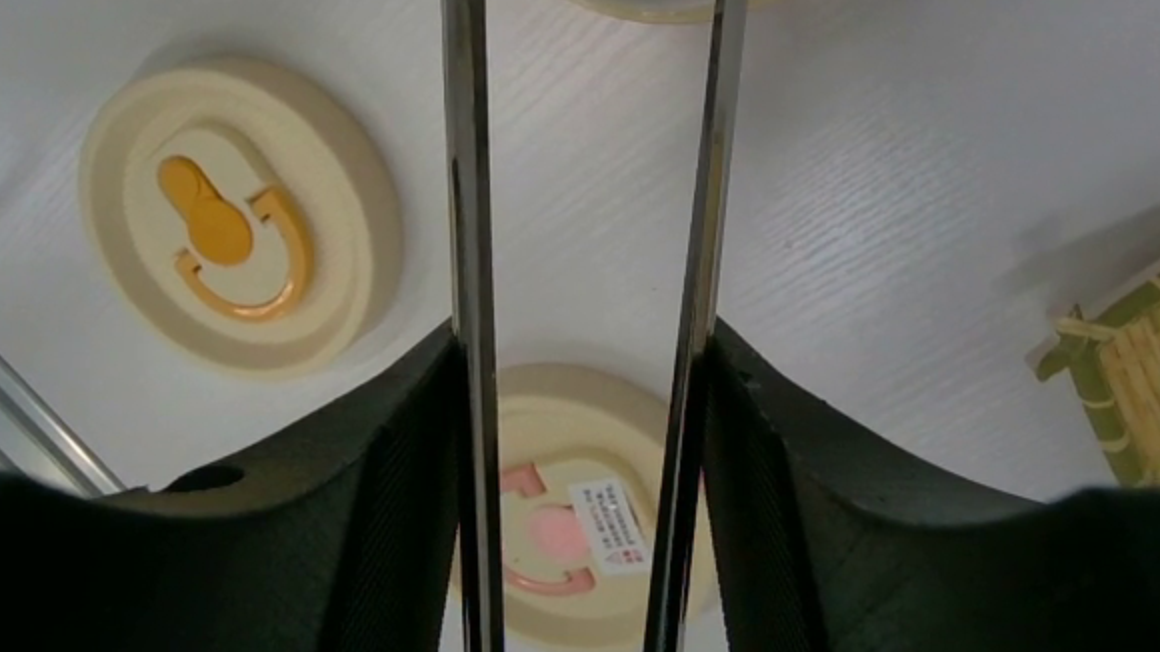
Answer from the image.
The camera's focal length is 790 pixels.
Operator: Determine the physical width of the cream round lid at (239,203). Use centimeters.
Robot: I'd put it at 11.3 cm.
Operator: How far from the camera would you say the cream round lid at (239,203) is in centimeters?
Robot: About 26.2 cm.
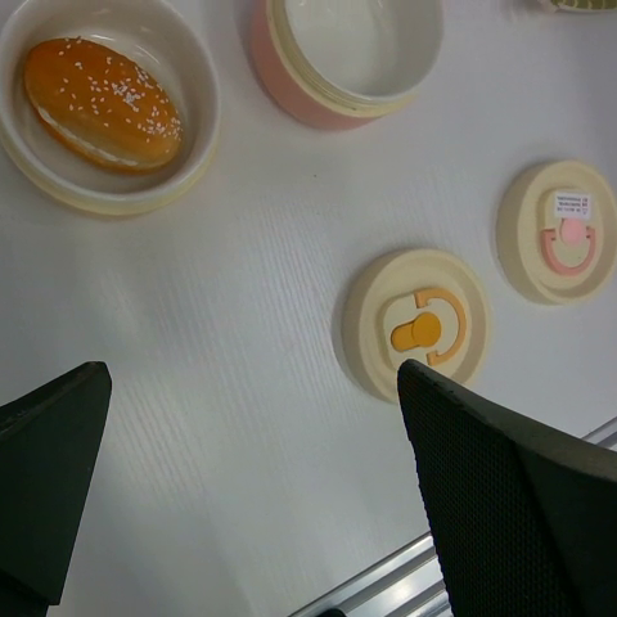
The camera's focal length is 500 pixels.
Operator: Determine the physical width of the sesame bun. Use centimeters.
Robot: I'd put it at 5.4 cm.
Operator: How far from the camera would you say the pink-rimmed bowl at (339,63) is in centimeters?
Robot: About 34.0 cm.
